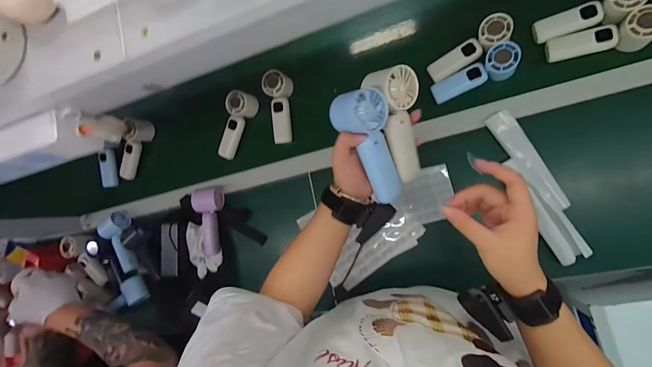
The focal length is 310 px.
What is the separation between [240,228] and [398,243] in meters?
0.360

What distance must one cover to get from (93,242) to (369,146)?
0.768 meters

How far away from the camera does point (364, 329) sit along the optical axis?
31.5 centimetres

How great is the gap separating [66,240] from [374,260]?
74.5 cm

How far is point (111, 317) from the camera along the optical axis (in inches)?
24.63

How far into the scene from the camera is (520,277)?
0.313 meters

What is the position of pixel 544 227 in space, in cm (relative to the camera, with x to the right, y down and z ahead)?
(37.6, 7.7, 52.6)

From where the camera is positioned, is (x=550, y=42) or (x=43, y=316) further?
(x=43, y=316)

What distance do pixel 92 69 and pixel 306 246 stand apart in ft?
0.990

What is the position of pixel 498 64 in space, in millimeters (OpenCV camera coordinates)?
(303, -209, 536)

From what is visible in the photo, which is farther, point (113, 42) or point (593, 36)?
point (593, 36)

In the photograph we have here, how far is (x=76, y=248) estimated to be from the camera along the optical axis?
0.753 m

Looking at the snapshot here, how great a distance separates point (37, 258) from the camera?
2.513 ft

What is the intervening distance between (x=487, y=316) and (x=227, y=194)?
566mm

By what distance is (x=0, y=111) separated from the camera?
0.967ft

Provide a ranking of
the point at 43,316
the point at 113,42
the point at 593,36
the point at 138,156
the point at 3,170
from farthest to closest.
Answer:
the point at 138,156 → the point at 43,316 → the point at 593,36 → the point at 3,170 → the point at 113,42

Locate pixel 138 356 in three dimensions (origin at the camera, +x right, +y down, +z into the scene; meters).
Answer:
(-0.365, 0.336, 0.595)

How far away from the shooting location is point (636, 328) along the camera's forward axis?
0.473 meters

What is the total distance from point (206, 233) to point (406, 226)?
0.435 m

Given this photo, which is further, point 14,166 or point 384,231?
point 384,231

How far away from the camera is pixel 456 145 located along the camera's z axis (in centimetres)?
59.8

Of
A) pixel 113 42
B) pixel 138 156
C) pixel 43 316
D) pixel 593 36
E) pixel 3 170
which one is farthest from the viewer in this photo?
pixel 138 156

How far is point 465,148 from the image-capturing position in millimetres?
594
